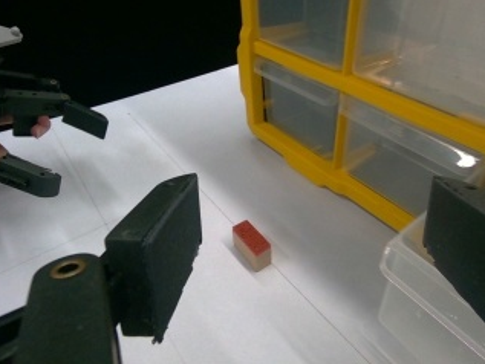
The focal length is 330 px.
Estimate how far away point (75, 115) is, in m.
0.313
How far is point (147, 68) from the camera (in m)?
0.839
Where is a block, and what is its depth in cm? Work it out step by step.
Position in the image: (253, 245)
Edge pixels: (235, 224), (268, 264)
Size in pixels = √((268 - 235)² + (264 - 224)²) = 52 px
Physical size ≈ 4.2 cm
Distance from the camera = focal length × physical size / size in pixels = 330 × 4.2 / 52 = 26.7 cm
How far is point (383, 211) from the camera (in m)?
0.292
